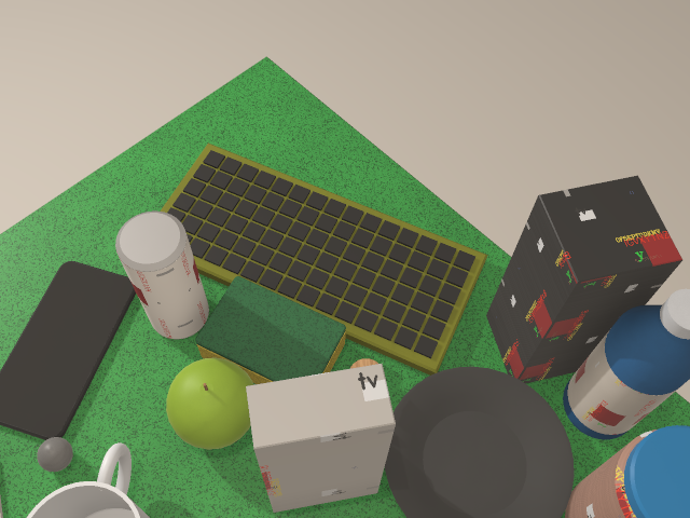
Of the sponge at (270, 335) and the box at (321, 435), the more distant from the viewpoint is the sponge.
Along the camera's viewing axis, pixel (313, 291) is 67.6 cm out.
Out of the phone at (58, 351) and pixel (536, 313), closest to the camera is pixel (536, 313).
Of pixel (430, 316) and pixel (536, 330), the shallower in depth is pixel (536, 330).
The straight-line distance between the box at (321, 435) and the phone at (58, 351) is 31.8 cm.
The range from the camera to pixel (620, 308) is 54.6 cm.
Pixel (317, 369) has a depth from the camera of 62.0 cm.
